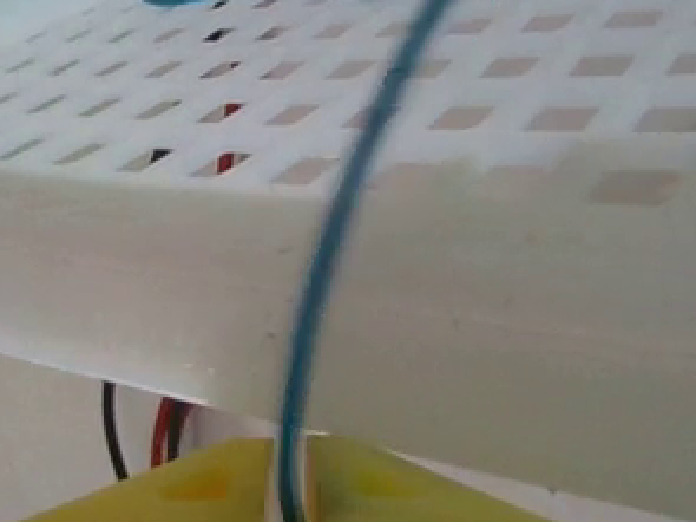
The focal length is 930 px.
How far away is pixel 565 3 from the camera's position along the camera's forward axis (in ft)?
0.393

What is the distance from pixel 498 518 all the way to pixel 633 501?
0.014 meters

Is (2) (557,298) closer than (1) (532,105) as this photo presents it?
Yes

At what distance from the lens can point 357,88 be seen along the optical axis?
0.105m

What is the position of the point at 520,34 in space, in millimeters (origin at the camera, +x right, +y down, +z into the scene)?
(21, -28, 112)

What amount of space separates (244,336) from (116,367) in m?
0.017

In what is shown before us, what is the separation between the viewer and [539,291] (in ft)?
0.217

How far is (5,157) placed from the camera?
0.107 m

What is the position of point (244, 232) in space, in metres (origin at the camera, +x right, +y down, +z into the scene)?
(-0.009, -0.003, 0.080)

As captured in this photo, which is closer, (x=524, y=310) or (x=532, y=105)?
(x=524, y=310)

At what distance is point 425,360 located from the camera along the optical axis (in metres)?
0.071

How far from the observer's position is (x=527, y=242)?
0.068 metres

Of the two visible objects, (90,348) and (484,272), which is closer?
(484,272)

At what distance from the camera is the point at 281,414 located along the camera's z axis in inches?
3.12

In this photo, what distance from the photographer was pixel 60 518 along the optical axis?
0.075 m
